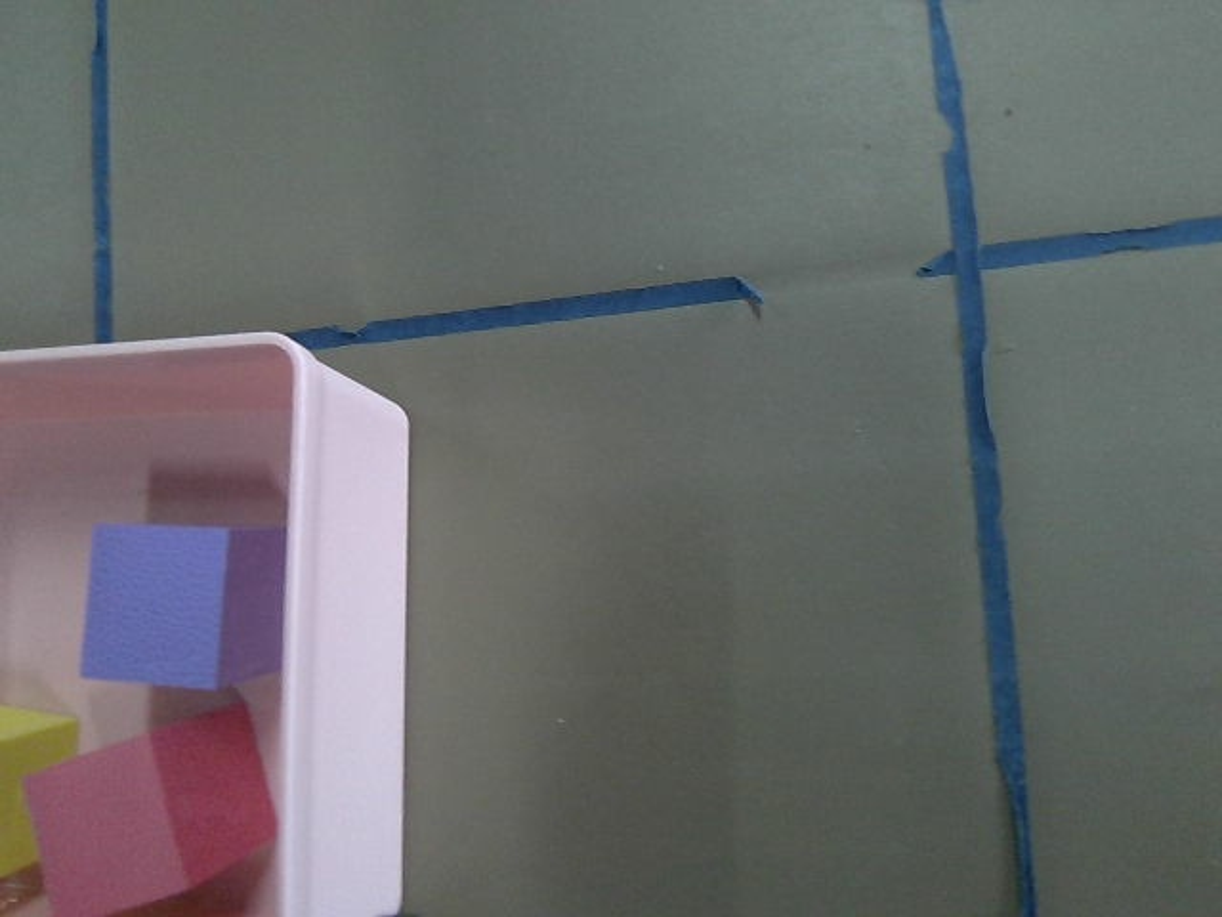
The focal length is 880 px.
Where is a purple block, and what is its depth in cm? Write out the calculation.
Position in the image: (184, 612)
Edges: (181, 686), (185, 525)
Span in the image = √((185 − 181)² + (686 − 525)²) = 161 px
Actual span ≈ 6.1 cm
Distance from the camera = focal length × actual span ÷ span in the image = 880 × 6.1 ÷ 161 = 33.3 cm
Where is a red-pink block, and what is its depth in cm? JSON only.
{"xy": [146, 816], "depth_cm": 33.3}
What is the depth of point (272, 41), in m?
0.424
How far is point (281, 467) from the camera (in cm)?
40.3
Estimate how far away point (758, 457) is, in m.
0.361
